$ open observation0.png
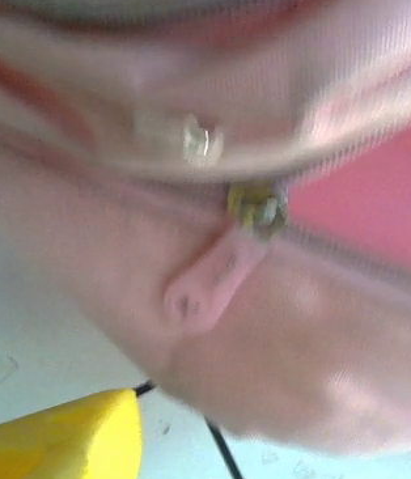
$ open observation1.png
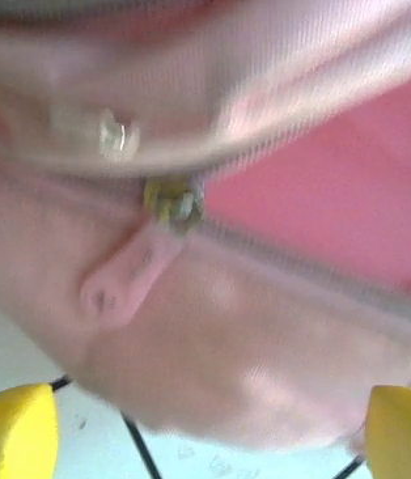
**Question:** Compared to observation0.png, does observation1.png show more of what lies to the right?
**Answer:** Yes.

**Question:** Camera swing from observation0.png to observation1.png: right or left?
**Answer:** Right.

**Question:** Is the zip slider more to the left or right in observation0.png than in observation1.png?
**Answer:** Right.

